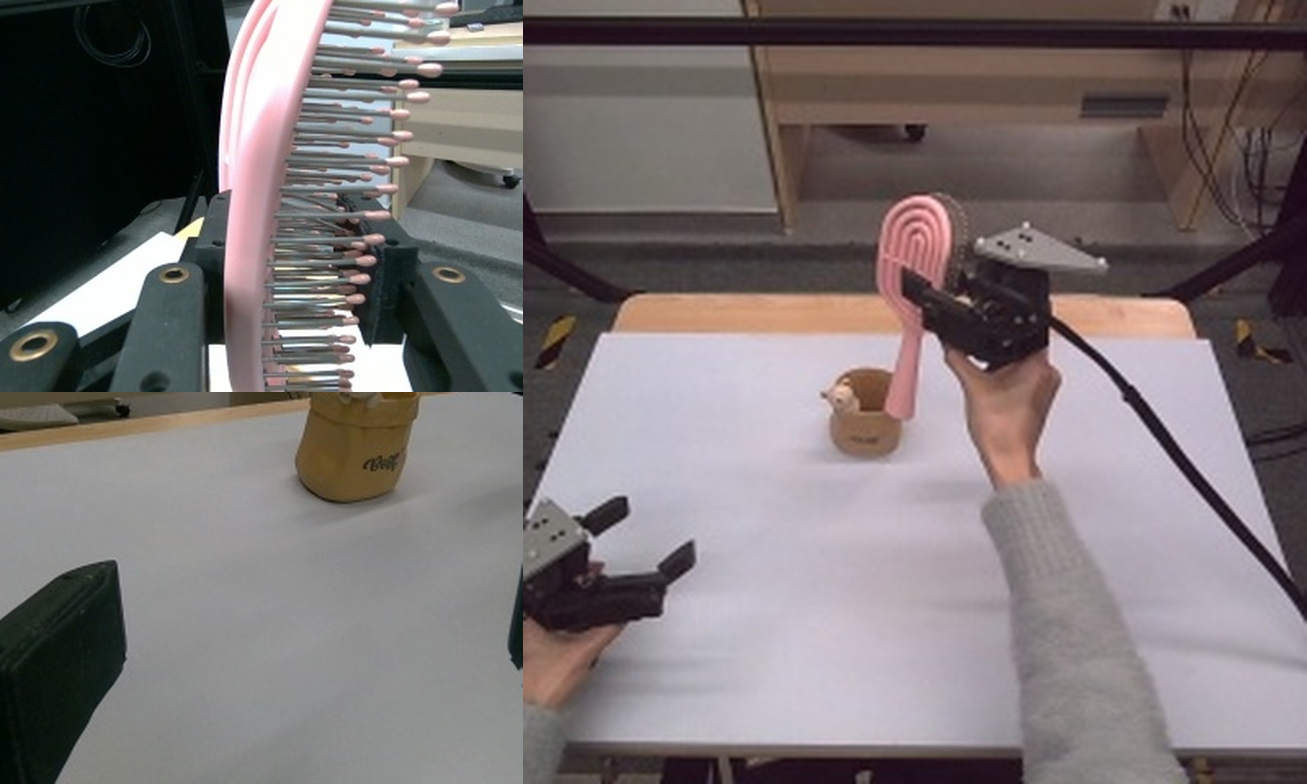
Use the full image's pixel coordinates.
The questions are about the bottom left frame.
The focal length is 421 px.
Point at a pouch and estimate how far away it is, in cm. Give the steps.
Position in the image: (356, 441)
Edge pixels: (307, 414), (407, 437)
Apparent span = √((407 − 307)² + (437 − 414)²) = 103 px
Physical span ≈ 7.4 cm
Depth = focal length × physical span ÷ apparent span = 421 × 7.4 ÷ 103 = 30.2 cm
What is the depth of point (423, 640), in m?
0.213
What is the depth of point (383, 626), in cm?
21.9
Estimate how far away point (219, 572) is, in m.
0.244
